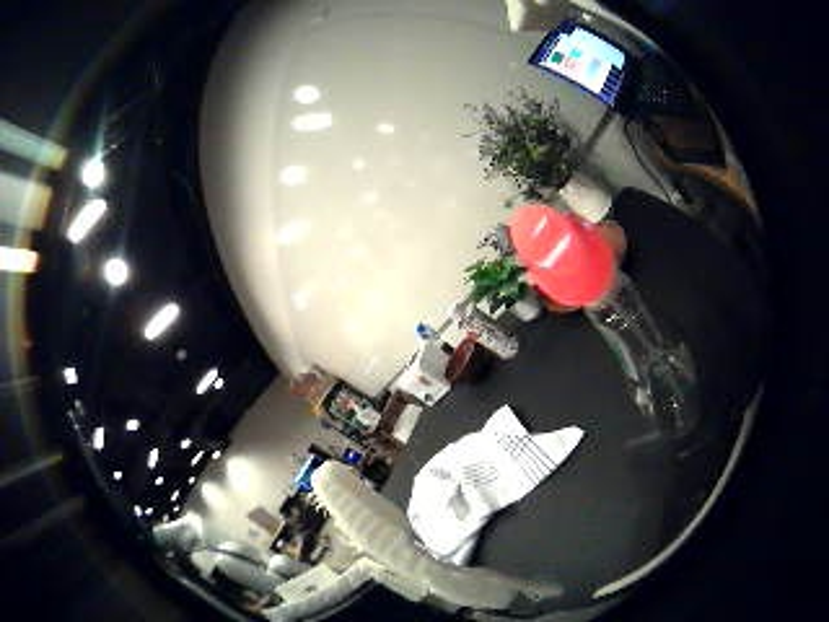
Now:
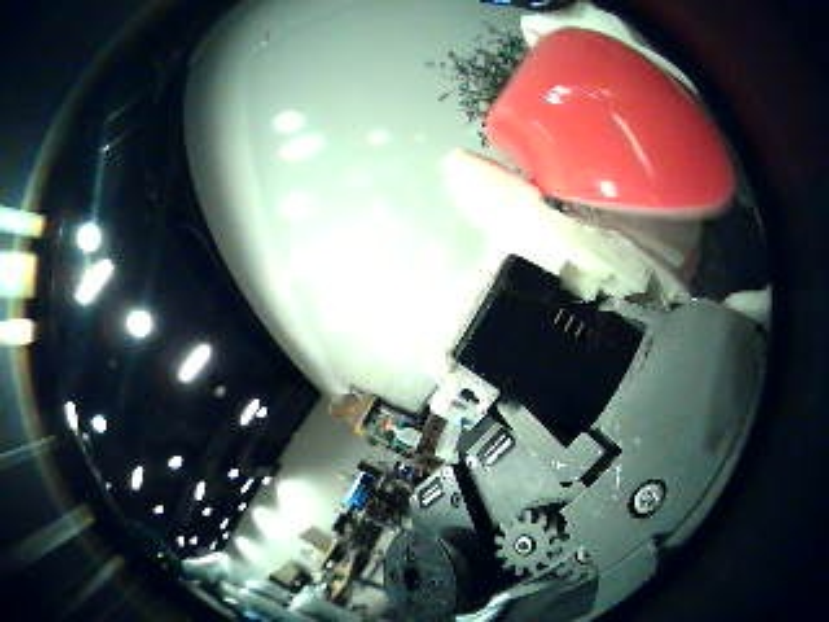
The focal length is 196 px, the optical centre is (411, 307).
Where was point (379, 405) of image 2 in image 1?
[340, 386]
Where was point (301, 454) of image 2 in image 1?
[252, 433]
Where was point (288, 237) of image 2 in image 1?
[287, 207]
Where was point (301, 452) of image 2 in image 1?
[252, 430]
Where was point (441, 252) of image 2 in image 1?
[430, 249]
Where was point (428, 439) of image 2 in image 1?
[387, 421]
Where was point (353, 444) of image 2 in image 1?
[305, 427]
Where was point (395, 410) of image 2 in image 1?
[354, 393]
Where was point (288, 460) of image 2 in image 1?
[239, 437]
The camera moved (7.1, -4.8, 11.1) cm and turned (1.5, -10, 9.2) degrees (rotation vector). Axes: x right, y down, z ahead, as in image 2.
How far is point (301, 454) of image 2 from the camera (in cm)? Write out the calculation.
In image 1: (252, 433)
Lens distortion: too large to triangulate
Depth ~ 434.0 cm
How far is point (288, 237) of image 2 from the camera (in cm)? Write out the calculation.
In image 1: (287, 207)
Lens distortion: too large to triangulate
Depth ~ 98.9 cm
